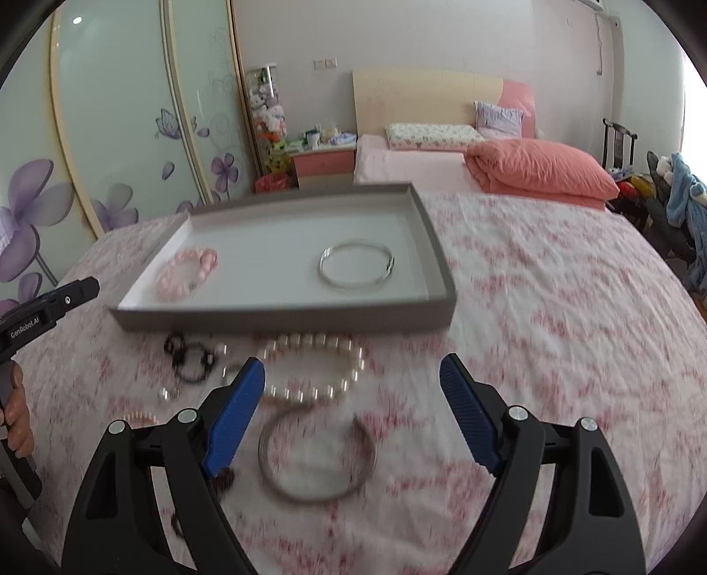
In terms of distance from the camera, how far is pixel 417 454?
12.9 cm

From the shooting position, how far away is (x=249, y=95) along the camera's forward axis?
1.569 meters

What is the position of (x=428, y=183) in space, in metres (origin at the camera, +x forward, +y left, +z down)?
(1.144, -0.342, -0.469)

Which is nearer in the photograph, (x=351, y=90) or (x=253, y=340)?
(x=253, y=340)

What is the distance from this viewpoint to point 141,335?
0.692 ft

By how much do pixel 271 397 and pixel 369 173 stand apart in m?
1.307

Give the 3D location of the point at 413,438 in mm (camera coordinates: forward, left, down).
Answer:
(137, -35, 87)

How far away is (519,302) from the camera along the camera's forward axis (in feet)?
0.668

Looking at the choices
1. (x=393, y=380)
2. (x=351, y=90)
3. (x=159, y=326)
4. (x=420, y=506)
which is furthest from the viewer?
(x=351, y=90)

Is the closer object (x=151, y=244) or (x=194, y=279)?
(x=194, y=279)

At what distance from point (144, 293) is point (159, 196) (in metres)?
1.169

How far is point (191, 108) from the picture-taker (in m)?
1.135

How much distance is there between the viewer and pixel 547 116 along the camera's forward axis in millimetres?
1576

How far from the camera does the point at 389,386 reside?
16.4 cm

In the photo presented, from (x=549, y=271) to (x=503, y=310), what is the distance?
0.300ft

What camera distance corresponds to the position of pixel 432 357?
0.580ft

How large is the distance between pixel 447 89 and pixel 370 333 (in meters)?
2.160
